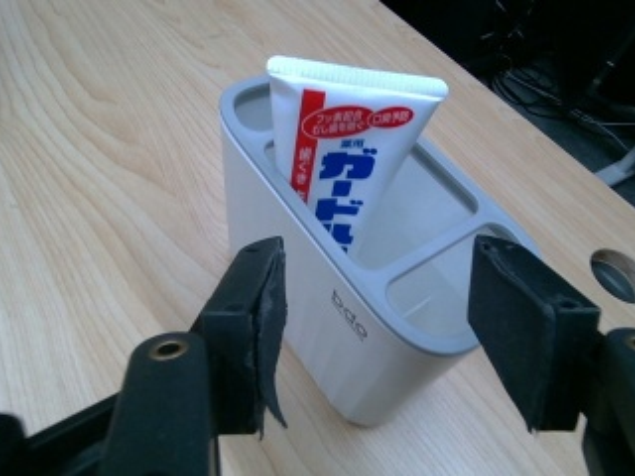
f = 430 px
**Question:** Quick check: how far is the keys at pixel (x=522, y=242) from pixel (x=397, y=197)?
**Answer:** I can't spot any keys.

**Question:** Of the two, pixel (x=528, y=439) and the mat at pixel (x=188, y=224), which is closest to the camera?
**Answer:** I can't spot any mat.

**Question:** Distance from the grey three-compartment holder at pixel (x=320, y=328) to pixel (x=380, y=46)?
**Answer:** roughly 37.7 centimetres

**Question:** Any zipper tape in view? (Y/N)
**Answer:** N

